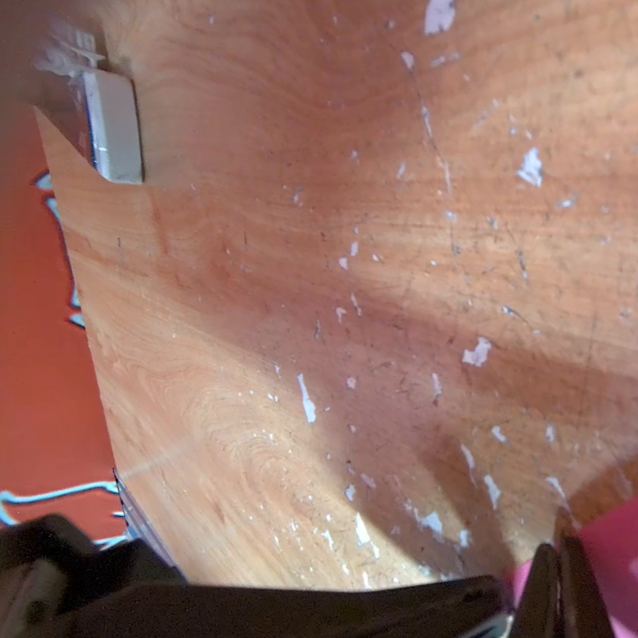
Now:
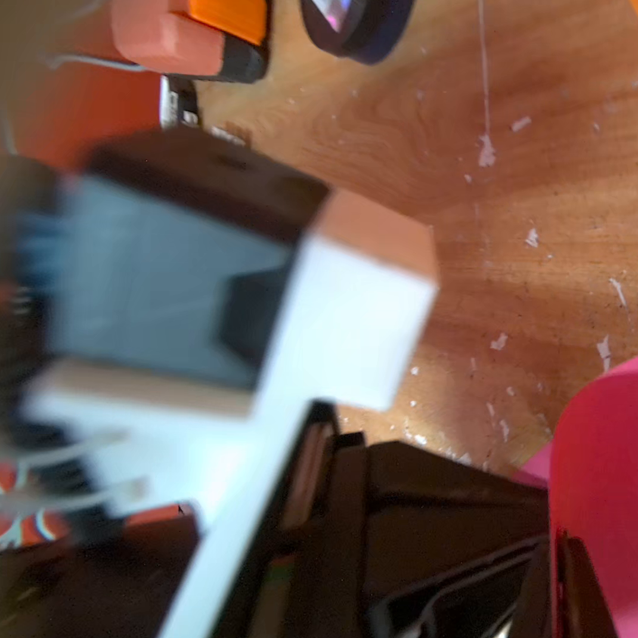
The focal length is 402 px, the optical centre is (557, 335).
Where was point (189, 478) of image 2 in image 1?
out of view
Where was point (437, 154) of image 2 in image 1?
[354, 19]
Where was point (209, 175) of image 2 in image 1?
moved
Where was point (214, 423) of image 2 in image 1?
out of view
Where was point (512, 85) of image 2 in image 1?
out of view
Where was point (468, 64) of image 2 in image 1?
out of view
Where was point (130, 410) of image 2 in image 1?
out of view
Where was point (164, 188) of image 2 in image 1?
moved
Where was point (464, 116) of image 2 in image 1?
out of view
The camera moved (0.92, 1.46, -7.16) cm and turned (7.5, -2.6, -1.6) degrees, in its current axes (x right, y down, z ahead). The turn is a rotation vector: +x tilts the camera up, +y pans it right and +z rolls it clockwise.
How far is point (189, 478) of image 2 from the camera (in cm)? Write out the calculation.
In image 1: out of view, so can't triangulate
Depth ≈ 7.4 cm
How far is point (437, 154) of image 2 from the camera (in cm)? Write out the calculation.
In image 1: (354, 19)
Lens distortion: small, but non-square pixels can throw off triangulation
Depth ≈ 19.3 cm
